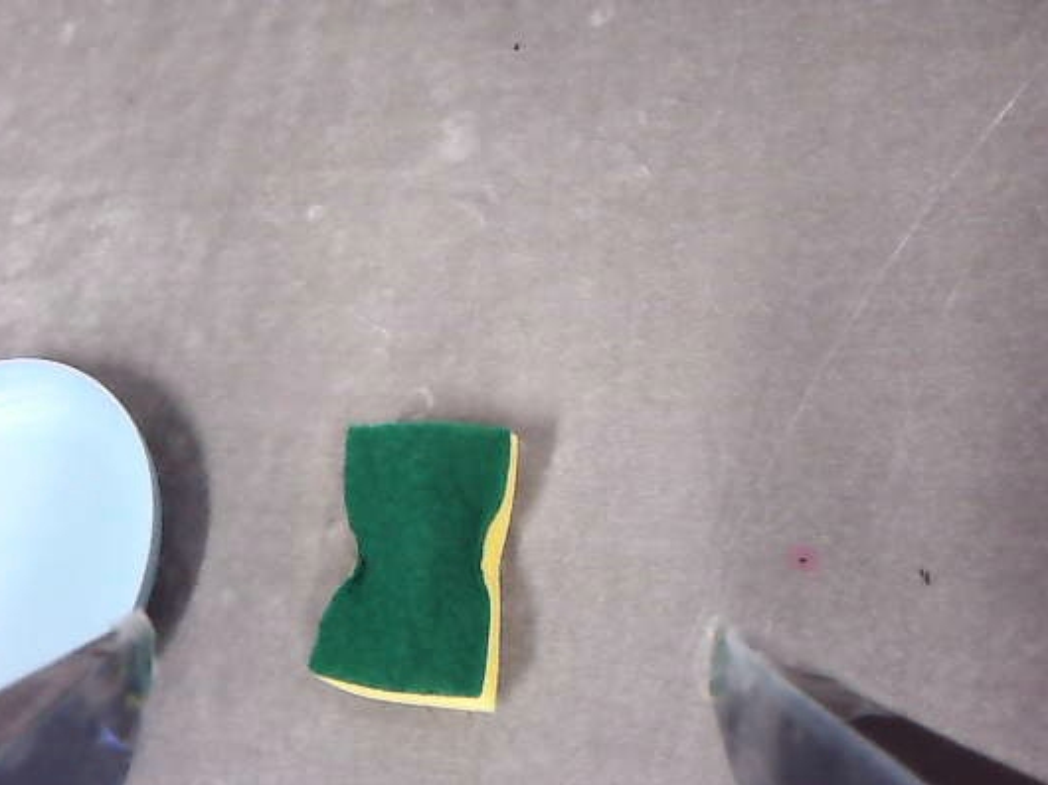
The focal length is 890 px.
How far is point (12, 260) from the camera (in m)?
0.487
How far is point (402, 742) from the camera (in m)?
0.330
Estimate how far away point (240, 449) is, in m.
0.400
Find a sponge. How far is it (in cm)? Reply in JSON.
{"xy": [410, 627], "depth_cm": 31.5}
